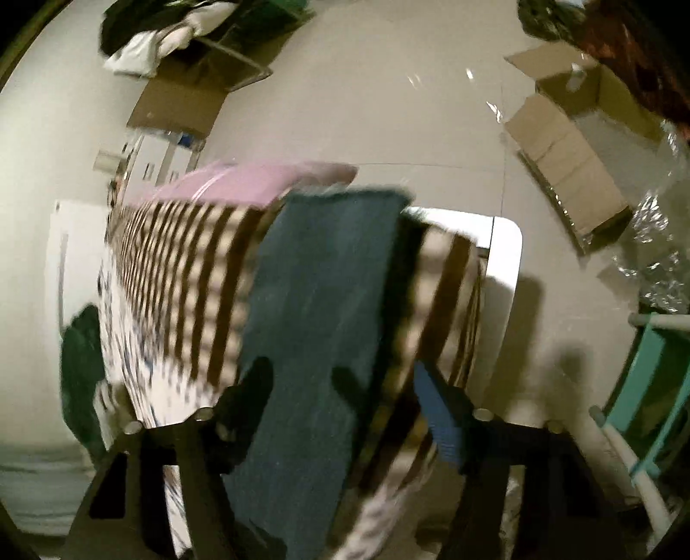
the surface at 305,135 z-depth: 52.5 cm
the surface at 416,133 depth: 38.7 cm
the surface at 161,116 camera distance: 80.2 cm
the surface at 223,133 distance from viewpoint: 73.2 cm
